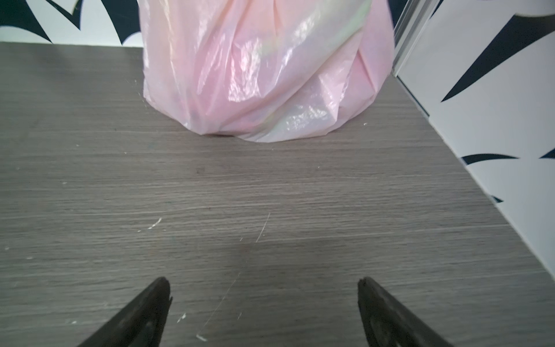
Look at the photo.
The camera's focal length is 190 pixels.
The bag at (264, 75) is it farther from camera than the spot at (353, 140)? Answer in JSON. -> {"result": false}
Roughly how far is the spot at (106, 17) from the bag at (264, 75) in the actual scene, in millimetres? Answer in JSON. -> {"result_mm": 385}
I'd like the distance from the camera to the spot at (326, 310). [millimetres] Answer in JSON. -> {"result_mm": 138}
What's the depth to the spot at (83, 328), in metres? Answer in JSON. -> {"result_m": 0.124}
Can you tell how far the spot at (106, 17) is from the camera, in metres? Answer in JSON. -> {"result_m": 0.339}
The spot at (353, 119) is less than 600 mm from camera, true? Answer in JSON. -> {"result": true}
